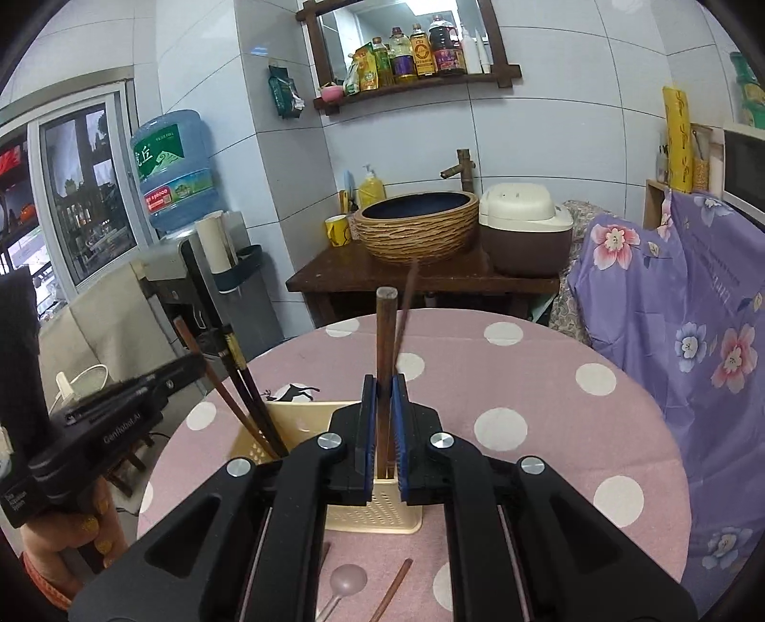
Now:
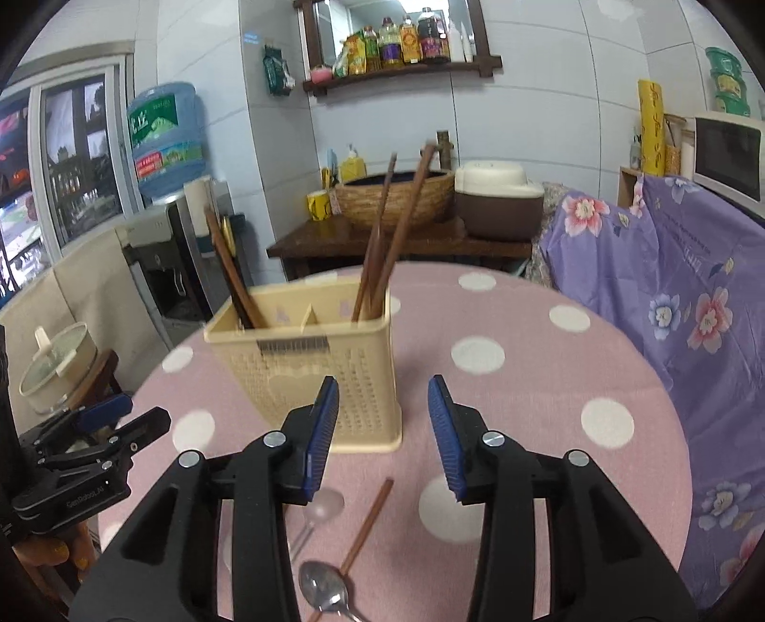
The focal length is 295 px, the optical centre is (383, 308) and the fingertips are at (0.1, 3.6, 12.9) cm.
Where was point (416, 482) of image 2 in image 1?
[432, 562]
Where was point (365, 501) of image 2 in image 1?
[386, 578]
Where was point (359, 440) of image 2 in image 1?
[382, 523]
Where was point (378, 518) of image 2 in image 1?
[397, 592]
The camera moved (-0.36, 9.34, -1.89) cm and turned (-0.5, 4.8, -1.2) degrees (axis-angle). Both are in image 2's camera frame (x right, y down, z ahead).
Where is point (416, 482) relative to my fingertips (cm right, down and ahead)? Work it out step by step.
In image 1: (432, 562)
Lens distortion: too large to triangulate
Depth ≈ 23.1 cm
Right of the camera ≈ 3.0 cm
Down from the camera ≈ 15.6 cm
Offset = (right, down, depth) - fingertips = (3.0, 15.6, 23.1) - (0.1, 3.6, 12.9) = (2.9, 12.0, 10.2) cm
Would the fingertips close on that exact spot? no
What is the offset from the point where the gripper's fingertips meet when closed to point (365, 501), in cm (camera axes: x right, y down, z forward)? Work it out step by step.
In image 1: (386, 578)
Lens distortion: too large to triangulate
Depth ≈ 21.9 cm
Right of the camera ≈ -1.6 cm
Down from the camera ≈ 17.0 cm
Offset = (right, down, depth) - fingertips = (-1.6, 17.0, 21.9) - (0.1, 3.6, 12.9) = (-1.7, 13.4, 9.0) cm
Would the fingertips close on that exact spot? no
